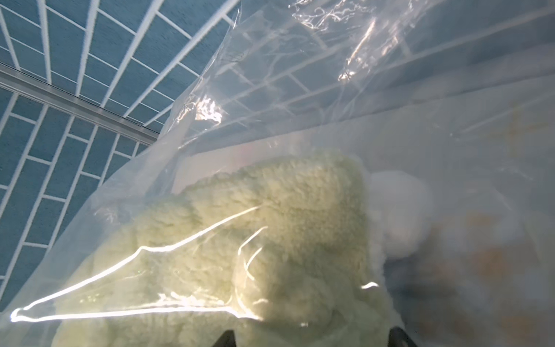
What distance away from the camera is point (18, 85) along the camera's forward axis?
525 millimetres

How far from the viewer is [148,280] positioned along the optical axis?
0.12 meters

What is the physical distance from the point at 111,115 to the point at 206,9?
18.36 inches

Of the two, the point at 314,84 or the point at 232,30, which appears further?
the point at 314,84

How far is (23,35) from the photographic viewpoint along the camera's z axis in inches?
15.08

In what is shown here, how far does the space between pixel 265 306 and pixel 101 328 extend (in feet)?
0.25

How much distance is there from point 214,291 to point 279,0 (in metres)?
0.20

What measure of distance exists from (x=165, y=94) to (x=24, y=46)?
7.53 inches

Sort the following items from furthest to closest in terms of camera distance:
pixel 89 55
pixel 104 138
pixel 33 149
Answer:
pixel 104 138 → pixel 33 149 → pixel 89 55

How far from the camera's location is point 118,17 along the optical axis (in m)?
0.29

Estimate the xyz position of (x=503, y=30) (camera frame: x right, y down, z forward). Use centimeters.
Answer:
(15.6, -9.2, 16.2)

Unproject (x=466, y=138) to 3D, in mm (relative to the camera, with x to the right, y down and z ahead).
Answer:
(136, -24, 166)

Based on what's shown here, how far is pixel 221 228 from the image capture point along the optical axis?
0.11m

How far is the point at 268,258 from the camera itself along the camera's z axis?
0.10 m

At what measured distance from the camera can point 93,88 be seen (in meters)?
0.49

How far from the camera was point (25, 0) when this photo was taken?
12.23 inches

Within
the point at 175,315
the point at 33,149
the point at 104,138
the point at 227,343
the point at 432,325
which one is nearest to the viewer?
the point at 227,343

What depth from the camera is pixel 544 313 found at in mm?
107

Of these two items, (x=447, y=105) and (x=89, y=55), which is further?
(x=89, y=55)

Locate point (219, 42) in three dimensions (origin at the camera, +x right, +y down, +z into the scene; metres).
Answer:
(-0.057, -0.124, 0.273)

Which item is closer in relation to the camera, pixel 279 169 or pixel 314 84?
pixel 279 169

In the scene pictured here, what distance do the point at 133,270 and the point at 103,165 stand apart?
1.945 ft

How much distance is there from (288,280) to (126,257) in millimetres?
81
